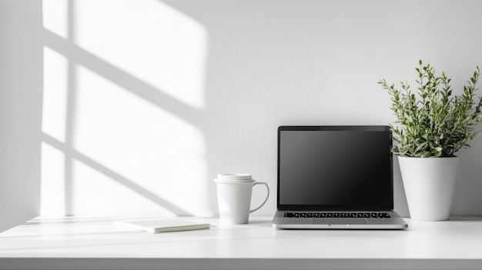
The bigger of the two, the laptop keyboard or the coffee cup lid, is the laptop keyboard.
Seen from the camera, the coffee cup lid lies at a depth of 2.11 m.
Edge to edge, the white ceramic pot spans 0.17 m.
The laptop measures 0.31 m across.
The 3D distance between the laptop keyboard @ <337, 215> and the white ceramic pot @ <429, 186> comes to 0.25 m.
